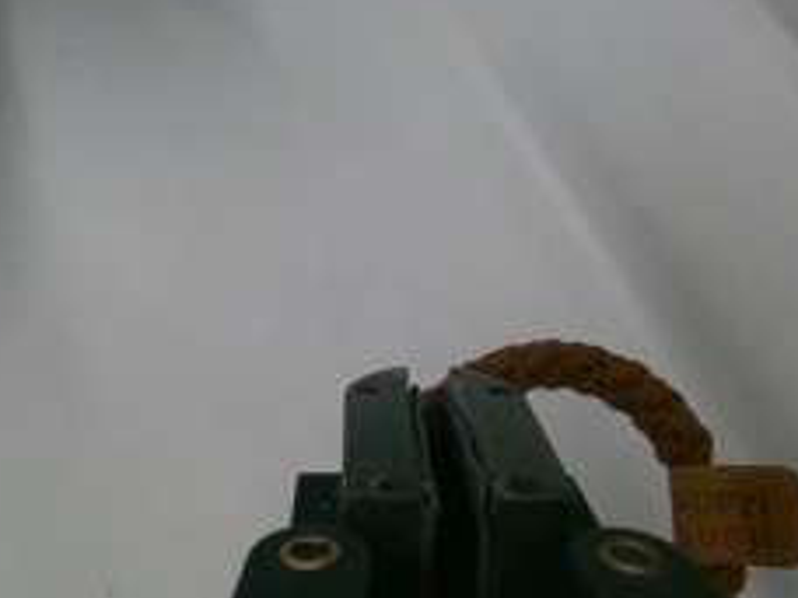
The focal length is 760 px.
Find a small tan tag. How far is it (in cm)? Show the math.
Location: (740, 505)
Endpoints: (740, 466), (740, 564)
Size in pixels = 564 - 466 = 98 px
Physical size: about 1.1 cm
Depth = focal length * physical size / size in pixels = 760 * 1.1 / 98 = 8.5 cm
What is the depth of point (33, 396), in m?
0.19
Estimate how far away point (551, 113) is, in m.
0.19
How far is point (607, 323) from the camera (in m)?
0.17
